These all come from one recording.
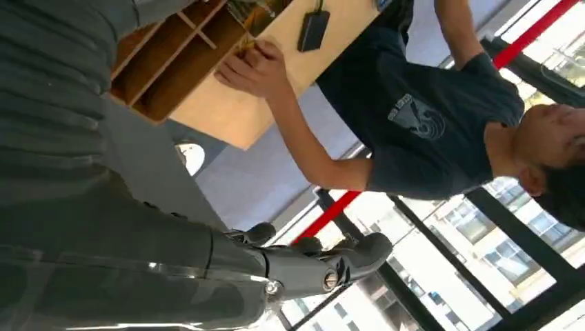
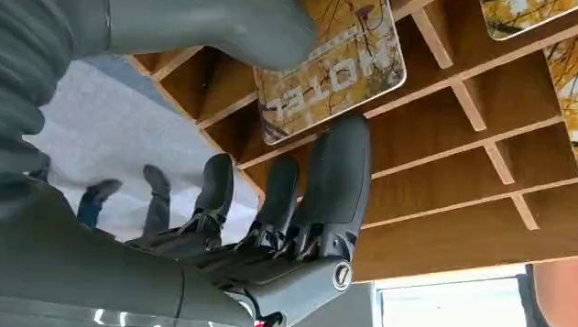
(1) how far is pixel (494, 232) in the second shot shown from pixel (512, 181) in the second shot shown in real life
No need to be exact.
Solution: About 3cm.
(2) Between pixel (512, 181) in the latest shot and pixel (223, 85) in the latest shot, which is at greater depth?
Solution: I'd go with pixel (223, 85) in the latest shot.
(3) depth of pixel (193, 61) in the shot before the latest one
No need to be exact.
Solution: 29cm or so.
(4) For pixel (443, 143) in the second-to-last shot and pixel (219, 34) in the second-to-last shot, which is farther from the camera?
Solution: Pixel (443, 143) in the second-to-last shot is the farther one.
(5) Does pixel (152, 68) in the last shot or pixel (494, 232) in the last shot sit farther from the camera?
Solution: pixel (494, 232) in the last shot
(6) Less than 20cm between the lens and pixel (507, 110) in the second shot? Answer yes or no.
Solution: yes
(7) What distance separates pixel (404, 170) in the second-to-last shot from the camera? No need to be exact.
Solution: 61cm.
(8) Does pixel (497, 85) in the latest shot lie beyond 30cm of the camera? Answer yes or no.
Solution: no
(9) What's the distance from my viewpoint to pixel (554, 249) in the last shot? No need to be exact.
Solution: About 14cm.
